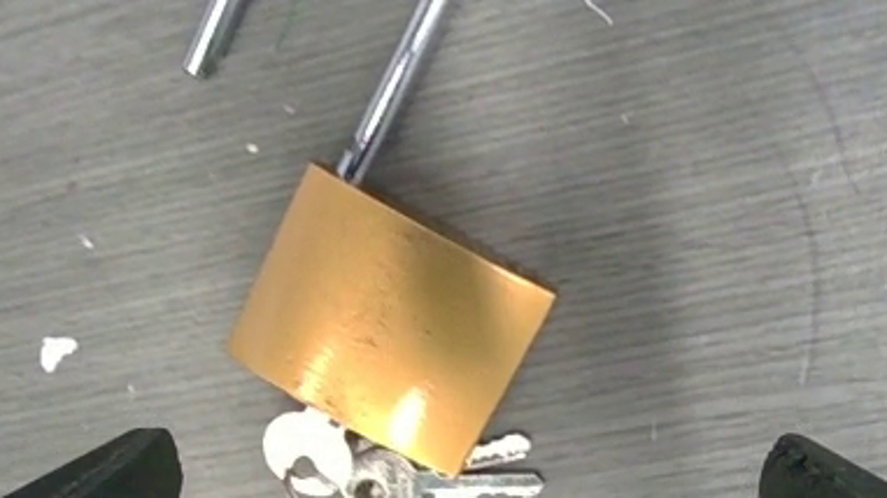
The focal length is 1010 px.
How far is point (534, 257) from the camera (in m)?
0.213
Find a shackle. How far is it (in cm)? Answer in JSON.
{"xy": [427, 19], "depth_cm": 20.4}
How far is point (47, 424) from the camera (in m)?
0.236
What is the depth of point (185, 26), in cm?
21.2
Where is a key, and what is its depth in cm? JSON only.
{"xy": [303, 436], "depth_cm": 21.8}
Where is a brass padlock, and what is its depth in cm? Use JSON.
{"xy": [392, 322], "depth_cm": 20.2}
